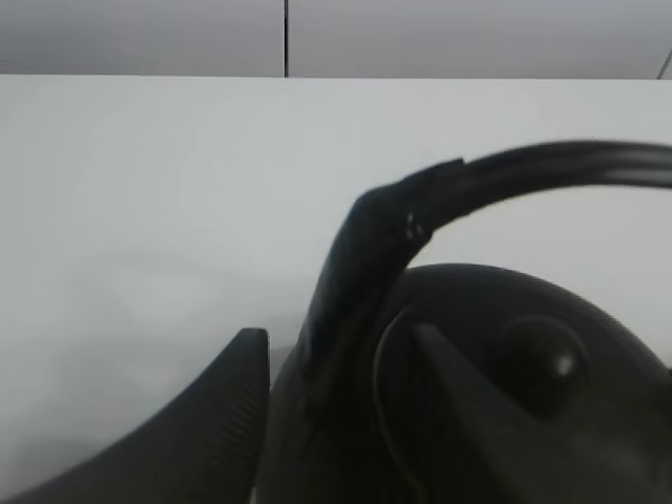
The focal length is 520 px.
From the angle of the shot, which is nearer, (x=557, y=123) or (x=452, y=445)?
(x=452, y=445)

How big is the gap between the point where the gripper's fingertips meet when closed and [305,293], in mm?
127

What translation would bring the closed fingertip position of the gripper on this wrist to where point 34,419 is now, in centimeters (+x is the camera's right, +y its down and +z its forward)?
(-11.5, 4.1, 7.9)

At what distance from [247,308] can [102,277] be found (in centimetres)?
7.4

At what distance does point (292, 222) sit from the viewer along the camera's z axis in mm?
284

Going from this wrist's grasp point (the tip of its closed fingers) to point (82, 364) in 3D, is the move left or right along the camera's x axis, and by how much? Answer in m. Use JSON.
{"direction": "left", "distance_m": 0.105}

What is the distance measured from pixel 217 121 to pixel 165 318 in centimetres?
16.9

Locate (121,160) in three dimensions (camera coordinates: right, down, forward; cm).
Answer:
(-13.2, -4.3, 32.4)

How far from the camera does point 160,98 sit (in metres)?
0.381

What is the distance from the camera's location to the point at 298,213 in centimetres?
28.9

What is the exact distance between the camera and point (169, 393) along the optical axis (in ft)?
0.688

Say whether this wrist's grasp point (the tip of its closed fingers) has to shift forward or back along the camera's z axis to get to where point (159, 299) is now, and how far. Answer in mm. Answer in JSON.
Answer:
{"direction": "forward", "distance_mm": 123}

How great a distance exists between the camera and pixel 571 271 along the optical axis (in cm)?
25.9

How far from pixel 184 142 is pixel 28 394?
181 millimetres

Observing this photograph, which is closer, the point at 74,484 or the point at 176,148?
the point at 74,484

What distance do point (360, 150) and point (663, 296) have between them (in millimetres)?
183

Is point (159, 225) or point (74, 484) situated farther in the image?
point (159, 225)

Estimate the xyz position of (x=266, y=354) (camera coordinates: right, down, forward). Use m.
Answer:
(-0.015, 0.027, 0.112)

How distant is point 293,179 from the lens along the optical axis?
31.3 centimetres

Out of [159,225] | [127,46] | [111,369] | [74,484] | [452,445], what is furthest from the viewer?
[127,46]

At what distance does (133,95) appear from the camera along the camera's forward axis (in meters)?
0.383

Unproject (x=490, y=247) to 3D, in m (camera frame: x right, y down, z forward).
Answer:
(0.082, 0.009, 0.271)

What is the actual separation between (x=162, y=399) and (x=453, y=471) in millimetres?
154

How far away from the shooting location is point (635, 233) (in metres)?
0.279

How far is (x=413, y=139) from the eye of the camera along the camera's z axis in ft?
1.136

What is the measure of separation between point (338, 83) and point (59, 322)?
261mm

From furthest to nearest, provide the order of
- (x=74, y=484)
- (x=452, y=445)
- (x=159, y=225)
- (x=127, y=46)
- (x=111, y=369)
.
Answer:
(x=127, y=46) → (x=159, y=225) → (x=111, y=369) → (x=452, y=445) → (x=74, y=484)
